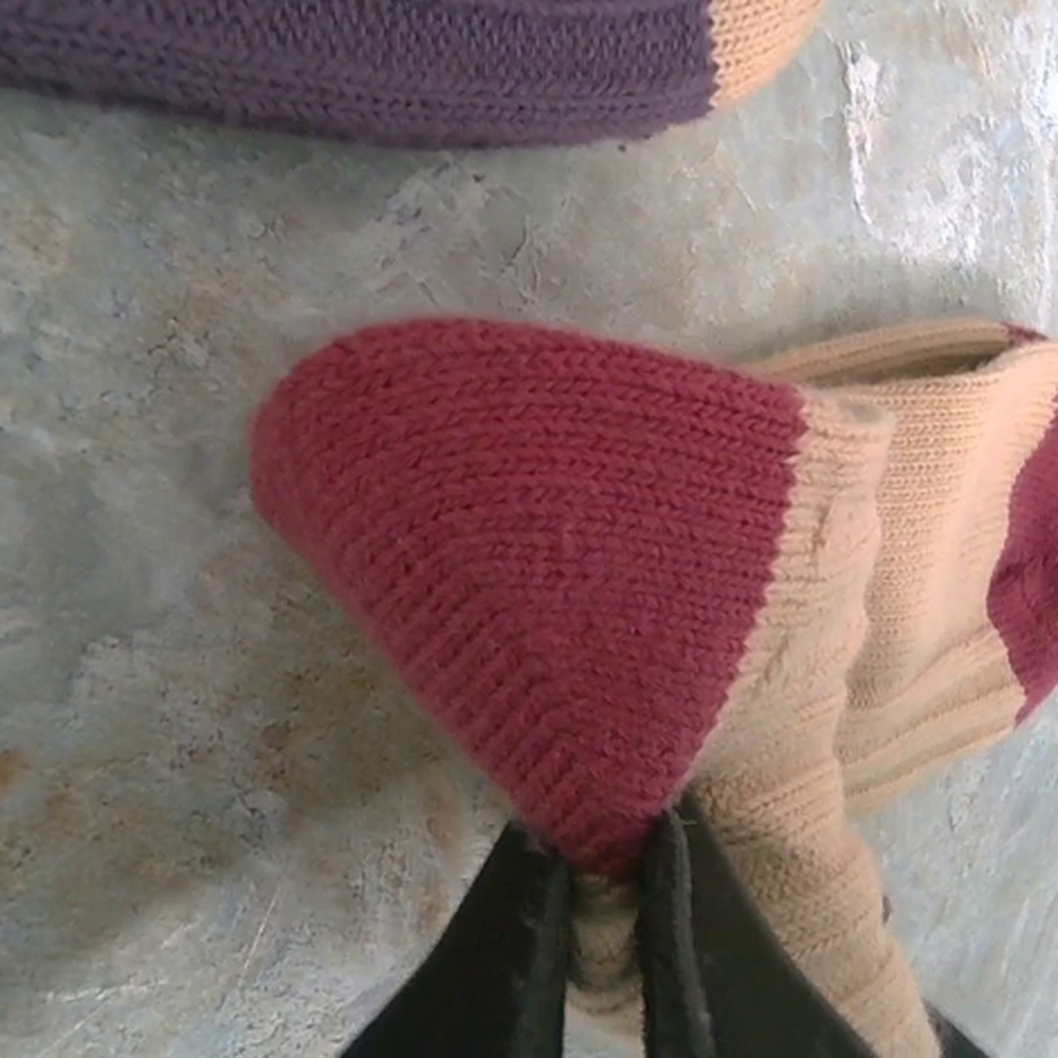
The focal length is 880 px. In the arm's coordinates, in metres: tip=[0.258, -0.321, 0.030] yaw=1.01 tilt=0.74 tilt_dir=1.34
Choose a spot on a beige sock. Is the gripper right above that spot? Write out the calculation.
Beige sock: at (933, 654)
Where the gripper would land: (484, 745)
Gap right in the image ≈ 0.083 m
Gap up in the image ≈ -0.006 m (as if seen from straight overhead; perspective puts the point's pixel above the landing spot)
Image right, in the arm's axes = (cos(yaw), sin(yaw)) = (cos(1.01), sin(1.01)) = (0.532, 0.847)
Image up, in the arm's axes = (-sin(yaw), cos(yaw)) = (-0.847, 0.532)
Move = gap right × image right + gap up × image up = 0.083 × (0.532, 0.847) + (-0.006) × (-0.847, 0.532) = (0.049, 0.067) m
Target = tip + move = (0.258, -0.321) + (0.049, 0.067) = (0.307, -0.254) m
Length of the move = √(0.049² + 0.067²) = 0.083 m
Lined up (within 0.02 m)? 0.083 ≥ 0.02, so no
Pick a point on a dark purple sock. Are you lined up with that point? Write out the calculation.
Dark purple sock: at (326, 48)
Where the gripper would land: (484, 745)
Gap right in the image ≈ -0.020 m
Gap up in the image ≈ 0.076 m
Image right, in the arm's axes = (cos(yaw), sin(yaw)) = (cos(1.01), sin(1.01)) = (0.532, 0.847)
Image up, in the arm's axes = (-sin(yaw), cos(yaw)) = (-0.847, 0.532)
Move = gap right × image right + gap up × image up = -0.020 × (0.532, 0.847) + 0.076 × (-0.847, 0.532) = (-0.075, 0.023) m
Target = tip + move = (0.258, -0.321) + (-0.075, 0.023) = (0.183, -0.298) m
Length of the move = √((-0.075)² + 0.023²) = 0.078 m
Lined up (within 0.02 m)? 0.078 ≥ 0.02, so no
